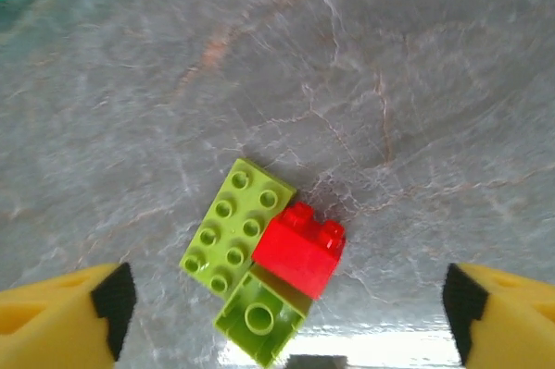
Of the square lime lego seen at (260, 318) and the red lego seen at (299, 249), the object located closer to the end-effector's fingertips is the red lego.
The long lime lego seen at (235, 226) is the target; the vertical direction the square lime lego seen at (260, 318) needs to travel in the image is up.
